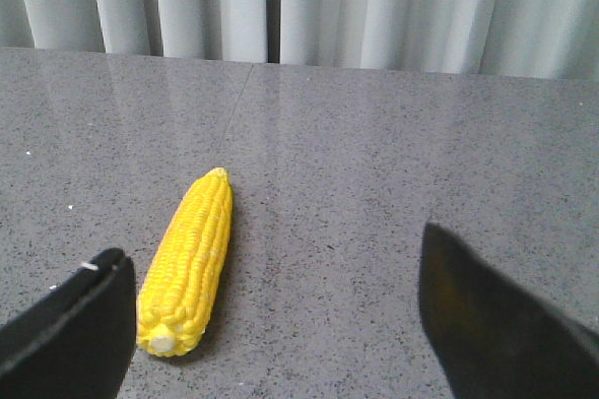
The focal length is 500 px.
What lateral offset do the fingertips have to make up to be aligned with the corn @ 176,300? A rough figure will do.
6 centimetres to the left
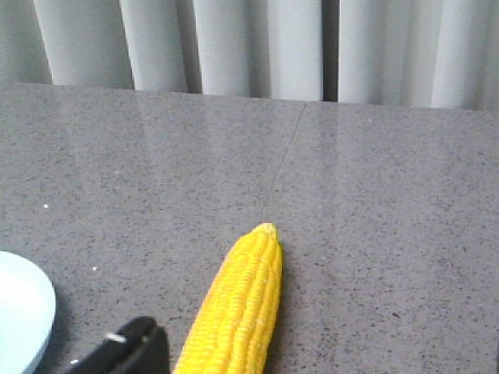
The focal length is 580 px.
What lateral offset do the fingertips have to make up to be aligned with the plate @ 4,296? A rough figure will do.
23 centimetres to the left
